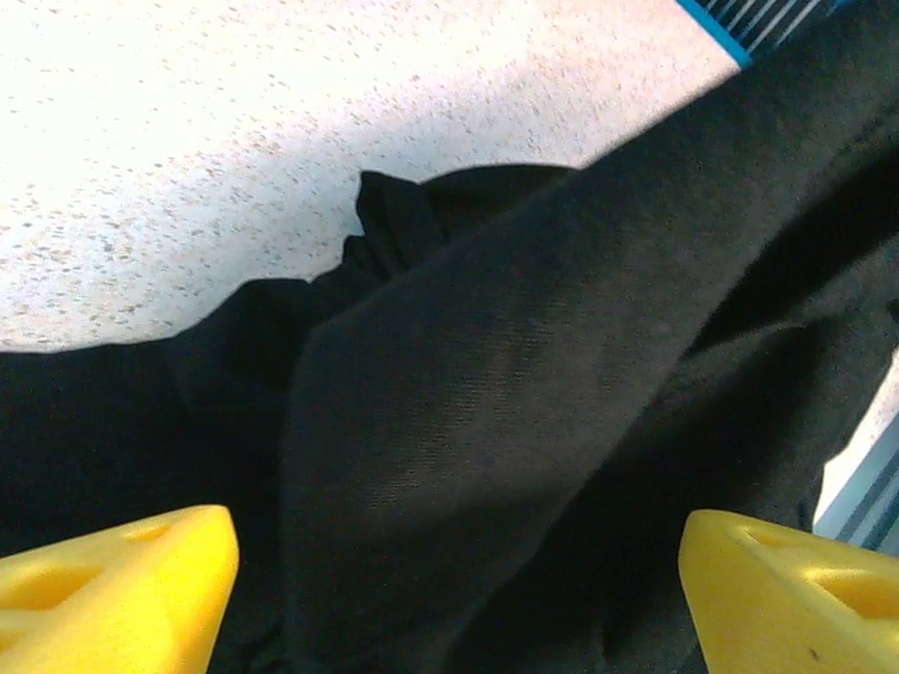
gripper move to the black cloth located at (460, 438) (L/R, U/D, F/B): Right by 0.0 centimetres, then up by 1.6 centimetres, then forward by 0.7 centimetres
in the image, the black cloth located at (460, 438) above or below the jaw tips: Above
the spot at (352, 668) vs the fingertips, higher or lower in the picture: Lower
